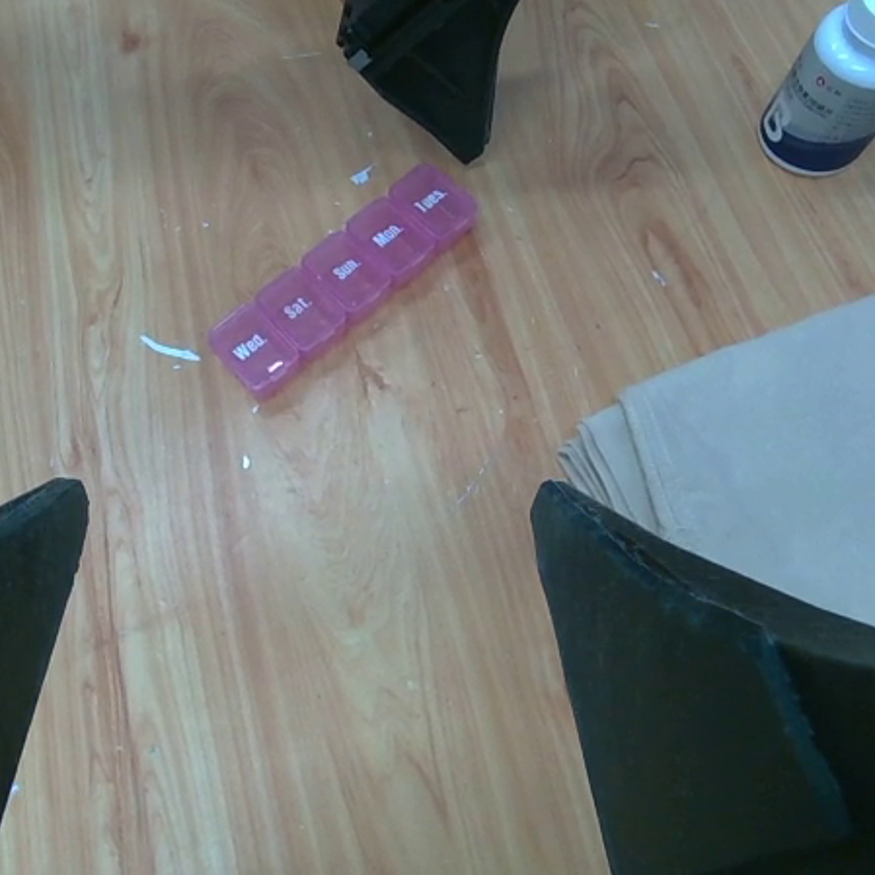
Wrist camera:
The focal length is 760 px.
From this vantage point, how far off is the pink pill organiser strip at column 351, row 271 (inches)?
14.0in.
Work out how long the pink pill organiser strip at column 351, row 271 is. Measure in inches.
5.6in.
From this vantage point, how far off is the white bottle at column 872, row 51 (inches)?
12.5in.
